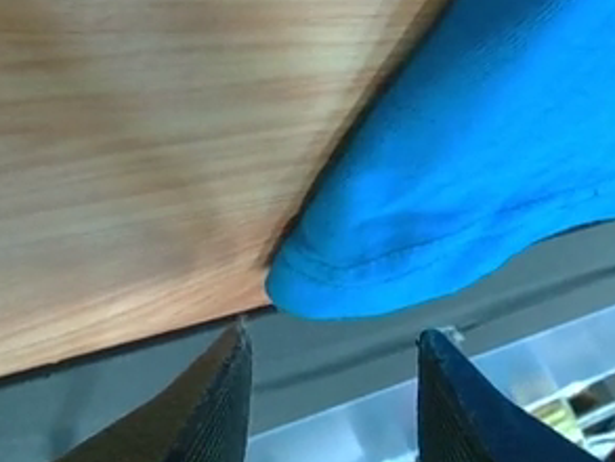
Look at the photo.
| pixel 341,412 depth (from camera) | 12.9 inches |
| pixel 511,68 distance from lens | 4.2 inches |
| pixel 332,345 range from camera | 9.3 inches |
| pixel 255,349 range from camera | 8.2 inches |
